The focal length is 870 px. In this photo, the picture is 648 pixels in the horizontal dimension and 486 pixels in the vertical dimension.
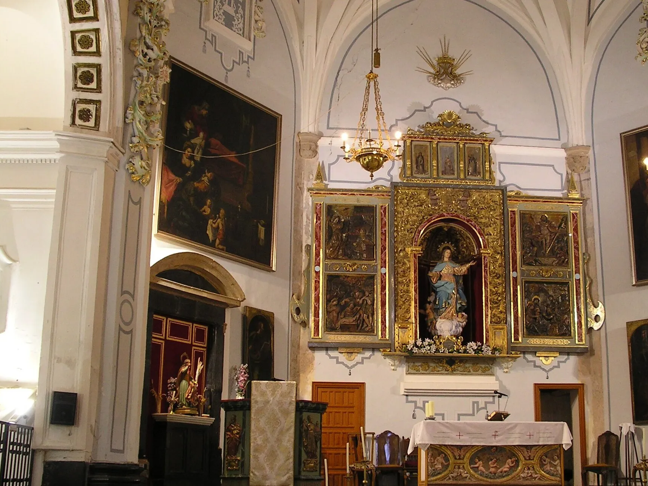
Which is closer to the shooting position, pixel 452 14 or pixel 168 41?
pixel 168 41

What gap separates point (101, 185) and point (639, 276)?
33.9ft

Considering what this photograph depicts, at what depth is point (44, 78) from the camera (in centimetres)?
1062

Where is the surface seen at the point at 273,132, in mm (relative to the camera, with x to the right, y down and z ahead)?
(-938, -2052, 16194)

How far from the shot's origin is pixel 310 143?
16.8m

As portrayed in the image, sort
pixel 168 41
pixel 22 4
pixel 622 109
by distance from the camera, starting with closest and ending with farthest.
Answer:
pixel 22 4
pixel 168 41
pixel 622 109

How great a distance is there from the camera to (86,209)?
9774 millimetres

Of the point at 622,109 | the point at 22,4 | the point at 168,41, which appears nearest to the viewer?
the point at 22,4

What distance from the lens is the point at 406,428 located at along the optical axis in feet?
51.8

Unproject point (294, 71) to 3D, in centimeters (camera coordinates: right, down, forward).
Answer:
(-57, -334, 1705)

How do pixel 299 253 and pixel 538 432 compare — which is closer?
pixel 538 432

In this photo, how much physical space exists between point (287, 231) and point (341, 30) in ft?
14.4

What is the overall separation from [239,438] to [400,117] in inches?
335

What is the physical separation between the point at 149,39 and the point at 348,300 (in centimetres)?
721

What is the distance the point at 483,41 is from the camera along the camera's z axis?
17.9 metres

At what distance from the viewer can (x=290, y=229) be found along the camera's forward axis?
16250mm

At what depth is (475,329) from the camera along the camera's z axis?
55.0 ft

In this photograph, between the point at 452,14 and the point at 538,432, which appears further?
the point at 452,14

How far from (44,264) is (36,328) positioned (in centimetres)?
76

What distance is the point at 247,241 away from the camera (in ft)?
49.7

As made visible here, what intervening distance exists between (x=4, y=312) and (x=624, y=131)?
11874 millimetres

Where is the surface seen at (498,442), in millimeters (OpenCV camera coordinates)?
(2333, 2673, 11666)

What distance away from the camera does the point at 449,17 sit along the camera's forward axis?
710 inches
